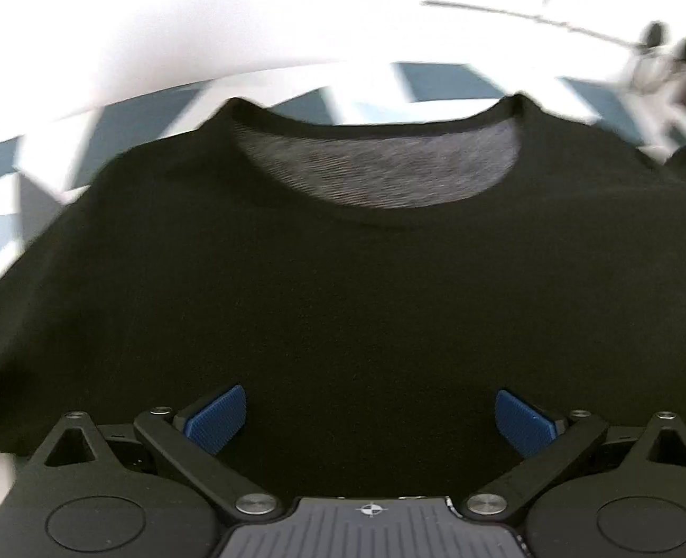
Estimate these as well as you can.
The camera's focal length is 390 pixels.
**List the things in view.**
A black round-necked top, a gripper with blue pads, a patterned surface, and some thin dark items at the upper right.

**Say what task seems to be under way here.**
Handling or folding a shirt

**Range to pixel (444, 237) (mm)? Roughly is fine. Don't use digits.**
One hundred seventy-seven millimetres.

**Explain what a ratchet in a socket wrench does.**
It lets the handle swing back freely while turning the fastener in only one direction.

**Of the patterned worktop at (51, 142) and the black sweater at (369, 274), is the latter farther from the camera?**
Nope.

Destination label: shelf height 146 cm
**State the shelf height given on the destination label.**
146 cm

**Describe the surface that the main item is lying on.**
A white, blue and grey geometric-patterned surface

